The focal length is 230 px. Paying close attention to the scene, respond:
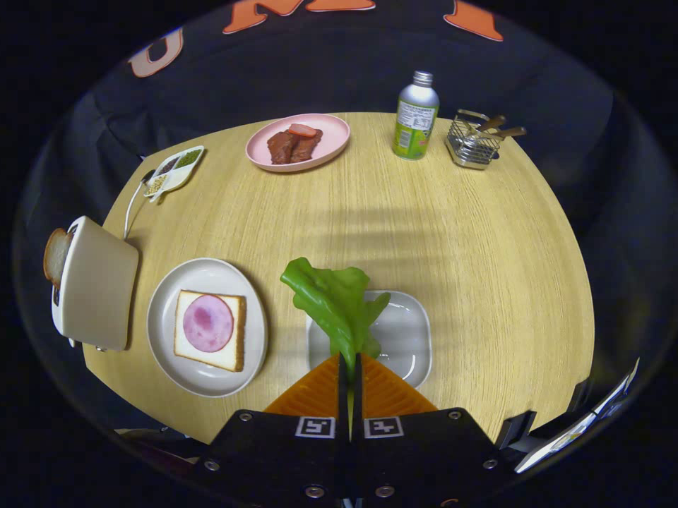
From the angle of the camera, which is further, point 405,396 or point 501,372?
point 501,372

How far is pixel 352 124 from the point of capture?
0.465 m

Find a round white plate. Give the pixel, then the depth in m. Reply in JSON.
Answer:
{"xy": [165, 339], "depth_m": 0.249}

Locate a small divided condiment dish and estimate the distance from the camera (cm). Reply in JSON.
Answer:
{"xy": [176, 168], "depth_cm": 42.6}

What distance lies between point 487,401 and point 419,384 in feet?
0.357

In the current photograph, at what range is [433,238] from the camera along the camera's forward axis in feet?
0.967

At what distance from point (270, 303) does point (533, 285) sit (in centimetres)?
36.7

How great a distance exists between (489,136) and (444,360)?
15.60 inches

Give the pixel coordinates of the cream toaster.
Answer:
(98, 286)

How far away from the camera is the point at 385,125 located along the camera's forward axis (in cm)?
45.6

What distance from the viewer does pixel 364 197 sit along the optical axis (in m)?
0.342

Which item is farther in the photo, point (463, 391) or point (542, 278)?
point (542, 278)

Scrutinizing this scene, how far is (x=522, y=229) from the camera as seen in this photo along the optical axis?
28.4cm

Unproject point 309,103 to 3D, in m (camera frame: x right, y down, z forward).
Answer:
(-0.091, -0.496, 0.526)

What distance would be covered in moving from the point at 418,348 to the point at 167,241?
45.3 cm

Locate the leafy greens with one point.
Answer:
(335, 299)

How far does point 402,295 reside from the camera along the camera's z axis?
255 mm

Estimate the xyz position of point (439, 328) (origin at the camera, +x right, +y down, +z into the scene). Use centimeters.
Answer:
(11.7, 9.9, 23.9)

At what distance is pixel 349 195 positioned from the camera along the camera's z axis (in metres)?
0.346

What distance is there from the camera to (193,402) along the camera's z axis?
0.699 feet

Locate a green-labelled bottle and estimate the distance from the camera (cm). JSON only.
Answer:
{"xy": [416, 116], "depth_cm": 28.0}

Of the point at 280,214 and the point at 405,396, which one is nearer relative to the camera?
the point at 405,396
